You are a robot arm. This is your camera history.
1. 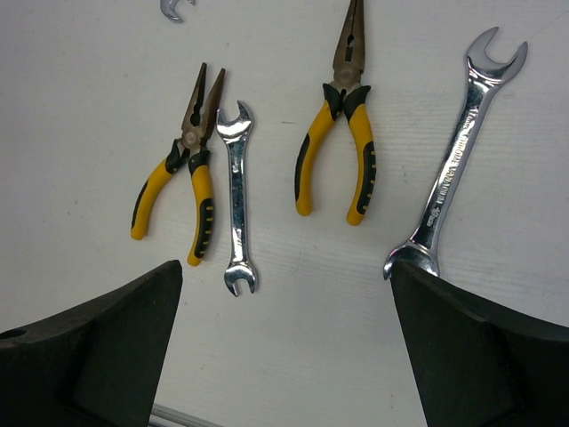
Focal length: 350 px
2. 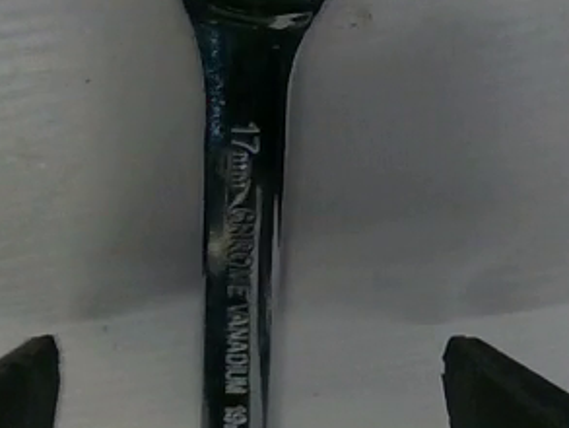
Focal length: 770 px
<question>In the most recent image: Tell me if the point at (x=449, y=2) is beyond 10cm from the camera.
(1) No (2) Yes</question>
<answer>2</answer>
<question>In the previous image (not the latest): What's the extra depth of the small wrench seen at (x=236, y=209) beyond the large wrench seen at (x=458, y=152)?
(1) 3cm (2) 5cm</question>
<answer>2</answer>
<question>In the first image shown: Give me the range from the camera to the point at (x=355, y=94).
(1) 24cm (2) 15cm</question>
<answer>1</answer>
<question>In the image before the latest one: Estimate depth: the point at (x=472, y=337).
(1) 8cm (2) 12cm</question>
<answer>1</answer>
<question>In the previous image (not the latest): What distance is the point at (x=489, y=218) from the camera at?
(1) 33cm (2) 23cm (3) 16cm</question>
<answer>2</answer>
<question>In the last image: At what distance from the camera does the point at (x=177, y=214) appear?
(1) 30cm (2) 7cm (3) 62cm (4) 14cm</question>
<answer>4</answer>
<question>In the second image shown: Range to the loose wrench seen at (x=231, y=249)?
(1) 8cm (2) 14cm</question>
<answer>2</answer>
